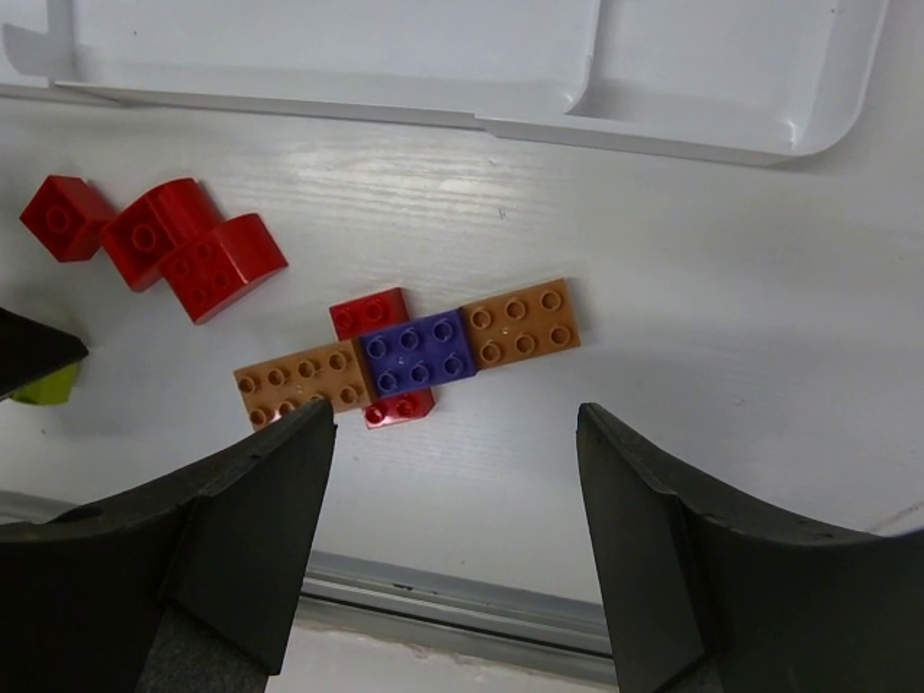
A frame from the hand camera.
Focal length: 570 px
In a horizontally flipped copy of this image, which side of the blue-purple brick located at <425, 352> would the red square plastic brick located at <65, 215> be on, right or left? right
Wiping the photo from its left edge toward its right edge, which gets reached sooner, the red square plastic brick located at <65, 215> or the orange-brown brick located at <527, 324>? the red square plastic brick
For someone behind the camera facing the same way, is the white plastic tray located at <758, 83> on their right-hand side? yes
If the items were numbered upward starting from the bottom of the picture, which of the blue-purple brick located at <425, 352> or the red square plastic brick located at <65, 215> gets the smaller number? the blue-purple brick
Working up from the photo's lower edge, would the red square plastic brick located at <65, 215> be met sooner than the orange-brown brick located at <527, 324>? no
